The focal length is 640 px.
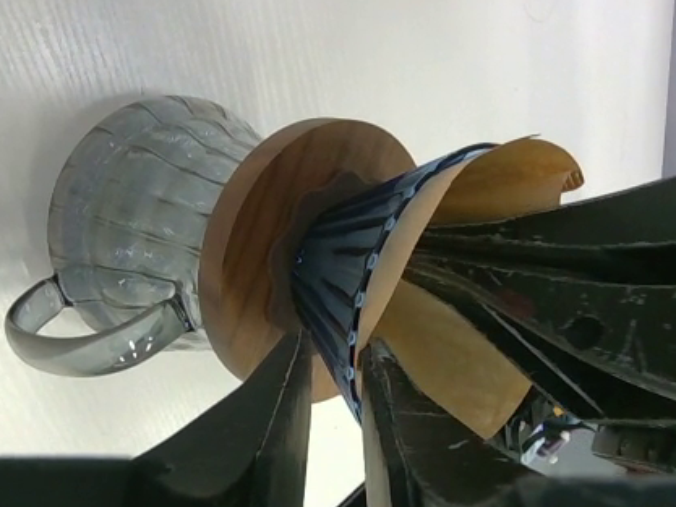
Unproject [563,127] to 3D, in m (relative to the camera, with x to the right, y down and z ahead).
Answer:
(0.189, -0.106, 0.535)

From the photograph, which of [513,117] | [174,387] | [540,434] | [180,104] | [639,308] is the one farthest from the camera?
[540,434]

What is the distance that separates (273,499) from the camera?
0.07 metres

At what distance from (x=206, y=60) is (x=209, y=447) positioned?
0.769ft

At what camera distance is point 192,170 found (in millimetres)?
233

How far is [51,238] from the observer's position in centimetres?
24.5

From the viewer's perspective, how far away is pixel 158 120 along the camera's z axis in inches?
9.90

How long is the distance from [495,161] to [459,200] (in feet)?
0.07

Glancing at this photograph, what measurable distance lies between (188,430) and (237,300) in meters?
0.10

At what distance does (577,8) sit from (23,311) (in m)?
0.47

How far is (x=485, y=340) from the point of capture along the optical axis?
203mm

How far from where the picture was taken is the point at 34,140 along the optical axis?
238 millimetres

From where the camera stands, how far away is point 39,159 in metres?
0.24

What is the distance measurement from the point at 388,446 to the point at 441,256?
97mm

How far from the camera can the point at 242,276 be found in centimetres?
19.0

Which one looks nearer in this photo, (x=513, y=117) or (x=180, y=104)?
(x=180, y=104)

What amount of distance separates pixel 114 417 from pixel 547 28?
0.41 metres

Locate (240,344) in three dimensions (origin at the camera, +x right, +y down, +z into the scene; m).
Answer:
(-0.030, 0.028, 0.195)

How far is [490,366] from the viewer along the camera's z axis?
0.20 meters

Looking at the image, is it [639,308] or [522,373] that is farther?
[522,373]

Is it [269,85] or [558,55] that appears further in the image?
[558,55]

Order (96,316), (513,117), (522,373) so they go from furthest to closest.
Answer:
(513,117) > (96,316) > (522,373)

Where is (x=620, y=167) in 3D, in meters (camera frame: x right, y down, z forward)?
(0.283, -0.086, 0.638)
